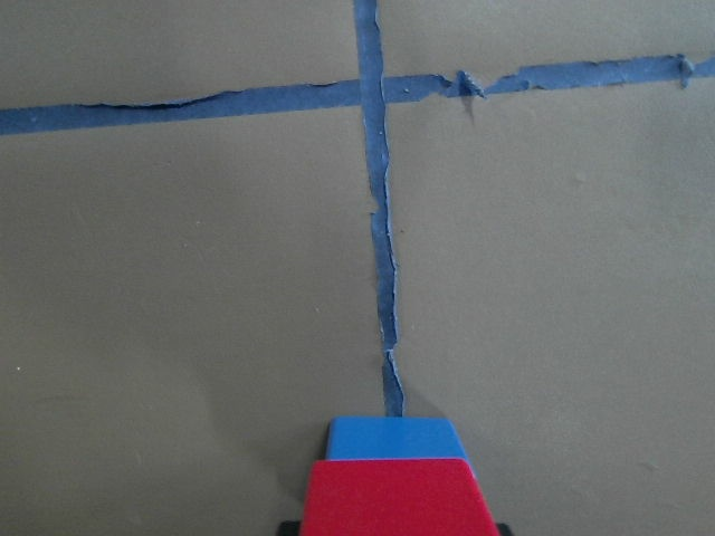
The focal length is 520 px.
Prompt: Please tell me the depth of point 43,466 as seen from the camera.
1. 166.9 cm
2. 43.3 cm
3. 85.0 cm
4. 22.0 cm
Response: 4. 22.0 cm

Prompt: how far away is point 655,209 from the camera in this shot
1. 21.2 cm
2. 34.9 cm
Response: 1. 21.2 cm

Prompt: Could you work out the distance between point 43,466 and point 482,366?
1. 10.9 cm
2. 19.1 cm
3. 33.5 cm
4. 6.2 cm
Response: 2. 19.1 cm

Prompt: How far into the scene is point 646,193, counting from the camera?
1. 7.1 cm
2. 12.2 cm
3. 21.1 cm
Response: 3. 21.1 cm

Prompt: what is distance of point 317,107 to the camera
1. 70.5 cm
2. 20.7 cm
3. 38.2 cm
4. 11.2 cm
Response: 2. 20.7 cm

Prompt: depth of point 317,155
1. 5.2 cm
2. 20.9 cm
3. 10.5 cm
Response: 2. 20.9 cm

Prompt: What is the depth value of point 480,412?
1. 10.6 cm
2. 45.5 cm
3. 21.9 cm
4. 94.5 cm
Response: 3. 21.9 cm

